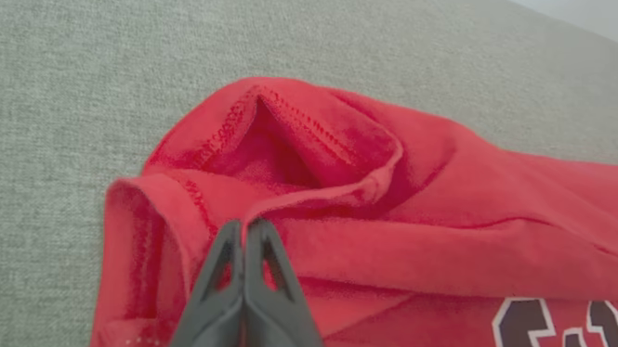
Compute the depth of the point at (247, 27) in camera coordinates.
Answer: Approximately 225 mm.
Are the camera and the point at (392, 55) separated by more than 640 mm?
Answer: No
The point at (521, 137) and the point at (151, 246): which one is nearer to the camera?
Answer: That's the point at (151, 246).
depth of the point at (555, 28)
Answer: It's 476 mm away.
